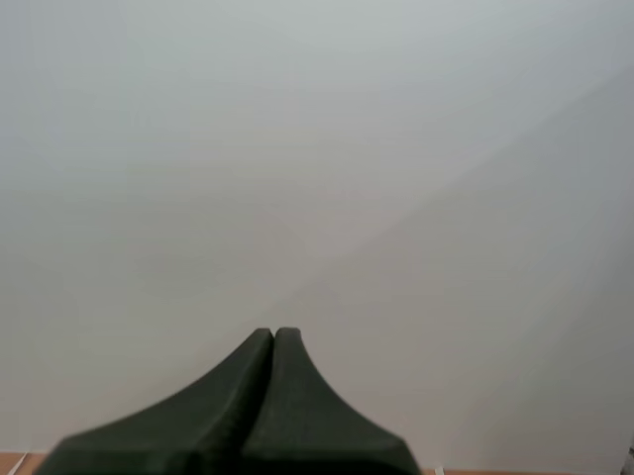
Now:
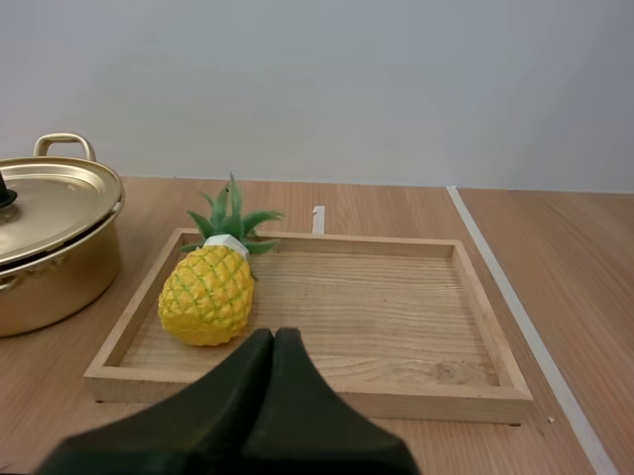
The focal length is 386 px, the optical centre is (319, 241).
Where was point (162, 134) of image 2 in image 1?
hidden
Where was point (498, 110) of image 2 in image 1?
[470, 415]
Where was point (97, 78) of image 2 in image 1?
[145, 395]
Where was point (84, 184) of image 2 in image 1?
out of view
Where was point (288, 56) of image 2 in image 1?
hidden
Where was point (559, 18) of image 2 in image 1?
[505, 361]
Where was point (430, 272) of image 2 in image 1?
out of view
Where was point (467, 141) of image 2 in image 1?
[447, 435]
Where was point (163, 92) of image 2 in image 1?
hidden
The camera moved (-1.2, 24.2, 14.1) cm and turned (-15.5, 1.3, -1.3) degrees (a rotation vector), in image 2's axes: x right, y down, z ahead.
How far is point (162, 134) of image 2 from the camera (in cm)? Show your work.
Match in image 1: hidden, so can't triangulate
Depth ≈ 45.8 cm
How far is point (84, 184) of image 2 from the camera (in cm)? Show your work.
Match in image 1: out of view, so can't triangulate
Depth ≈ 32.3 cm
